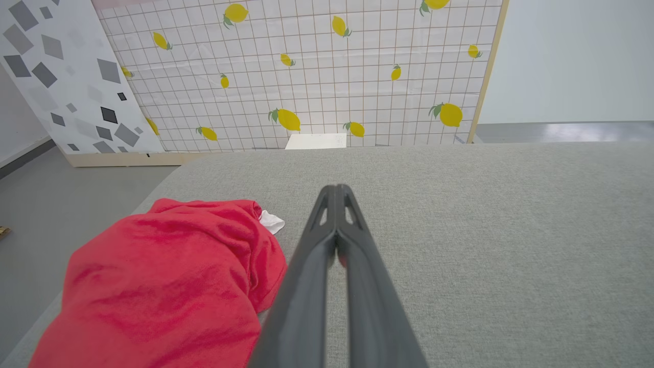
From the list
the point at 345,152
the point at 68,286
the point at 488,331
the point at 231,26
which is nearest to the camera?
the point at 68,286

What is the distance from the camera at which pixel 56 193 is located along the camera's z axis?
108.3 centimetres

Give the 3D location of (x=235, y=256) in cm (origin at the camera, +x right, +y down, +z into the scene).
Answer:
(-7.7, 7.1, 21.2)

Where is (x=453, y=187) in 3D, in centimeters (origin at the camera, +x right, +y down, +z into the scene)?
(17.0, 1.8, 32.9)

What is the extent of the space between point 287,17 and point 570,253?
84.5 centimetres

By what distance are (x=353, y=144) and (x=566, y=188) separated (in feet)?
2.342

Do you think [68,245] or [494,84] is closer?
[68,245]

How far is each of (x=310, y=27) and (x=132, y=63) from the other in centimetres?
66.2

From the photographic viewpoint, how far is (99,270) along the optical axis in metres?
0.165

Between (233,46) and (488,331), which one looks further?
(233,46)

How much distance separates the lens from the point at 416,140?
95.5 cm

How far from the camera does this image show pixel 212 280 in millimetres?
184

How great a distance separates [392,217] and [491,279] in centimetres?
11.1

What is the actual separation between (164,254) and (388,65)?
0.826 meters

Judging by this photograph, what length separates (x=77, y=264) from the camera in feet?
0.544

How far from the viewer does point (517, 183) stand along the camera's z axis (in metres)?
0.324

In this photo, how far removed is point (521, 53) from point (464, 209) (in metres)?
0.993

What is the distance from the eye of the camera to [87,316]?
14.9cm

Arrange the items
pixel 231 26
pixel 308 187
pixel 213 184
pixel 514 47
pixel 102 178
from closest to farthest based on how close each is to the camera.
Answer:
pixel 308 187 → pixel 213 184 → pixel 231 26 → pixel 514 47 → pixel 102 178

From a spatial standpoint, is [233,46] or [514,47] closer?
[233,46]

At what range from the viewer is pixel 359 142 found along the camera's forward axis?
972mm

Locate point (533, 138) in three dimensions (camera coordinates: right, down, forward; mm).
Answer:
(907, -153, 1057)

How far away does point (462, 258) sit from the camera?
240 millimetres
